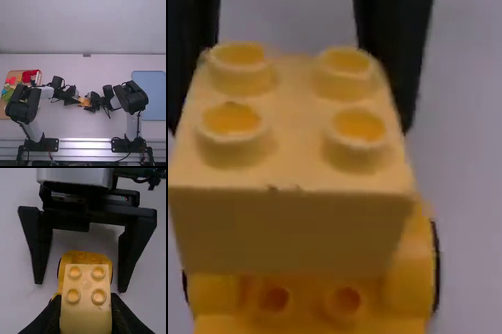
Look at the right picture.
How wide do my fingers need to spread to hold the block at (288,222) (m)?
About 0.031 metres

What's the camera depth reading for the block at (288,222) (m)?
About 0.058 metres

